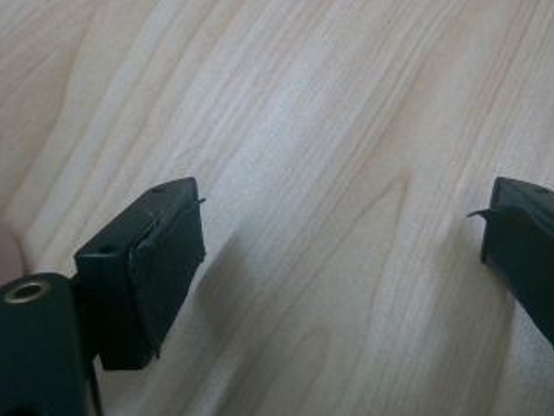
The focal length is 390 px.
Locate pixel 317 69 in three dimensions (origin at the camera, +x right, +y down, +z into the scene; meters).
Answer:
(0.014, -0.048, 0.132)

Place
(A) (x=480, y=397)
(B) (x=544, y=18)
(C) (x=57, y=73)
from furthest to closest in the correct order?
(C) (x=57, y=73)
(B) (x=544, y=18)
(A) (x=480, y=397)

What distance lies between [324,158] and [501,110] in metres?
0.059

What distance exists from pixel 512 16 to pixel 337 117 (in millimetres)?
75

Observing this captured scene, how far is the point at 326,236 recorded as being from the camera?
0.110 meters

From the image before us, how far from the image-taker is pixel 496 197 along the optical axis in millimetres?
86

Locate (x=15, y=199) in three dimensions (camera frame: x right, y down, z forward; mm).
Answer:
(-82, -3, 130)

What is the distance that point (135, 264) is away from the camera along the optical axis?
0.221 ft

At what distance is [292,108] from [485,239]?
0.236 feet

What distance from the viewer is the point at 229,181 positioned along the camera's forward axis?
0.397ft

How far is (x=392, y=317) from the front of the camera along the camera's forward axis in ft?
0.327

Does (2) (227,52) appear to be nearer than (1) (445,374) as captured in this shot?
No

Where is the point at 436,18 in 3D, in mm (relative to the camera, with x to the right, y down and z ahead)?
(58, -68, 133)

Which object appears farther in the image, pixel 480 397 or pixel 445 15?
pixel 445 15

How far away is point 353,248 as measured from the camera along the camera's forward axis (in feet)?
0.353

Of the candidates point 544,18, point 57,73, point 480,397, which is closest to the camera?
point 480,397

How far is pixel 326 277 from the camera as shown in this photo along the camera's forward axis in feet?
0.347

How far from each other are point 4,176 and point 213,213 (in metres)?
0.072

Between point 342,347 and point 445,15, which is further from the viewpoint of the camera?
point 445,15

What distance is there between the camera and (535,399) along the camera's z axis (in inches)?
3.47

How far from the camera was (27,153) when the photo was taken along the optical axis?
0.136 meters

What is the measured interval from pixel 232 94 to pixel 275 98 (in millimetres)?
15

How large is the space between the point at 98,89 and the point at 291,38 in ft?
0.232
